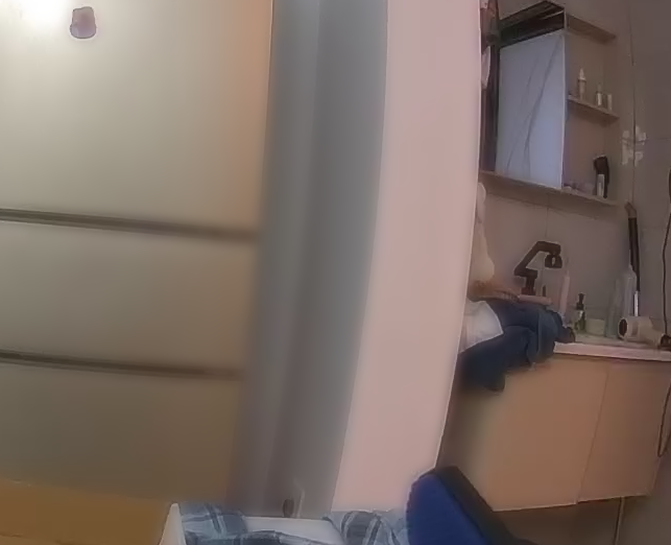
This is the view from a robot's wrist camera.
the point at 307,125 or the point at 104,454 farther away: point at 307,125
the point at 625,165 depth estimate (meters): 2.07
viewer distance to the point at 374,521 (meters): 0.49
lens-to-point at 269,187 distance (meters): 1.67
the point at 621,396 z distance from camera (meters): 1.56
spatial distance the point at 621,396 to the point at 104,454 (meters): 1.28
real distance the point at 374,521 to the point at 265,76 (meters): 0.85
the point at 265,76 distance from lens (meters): 1.12
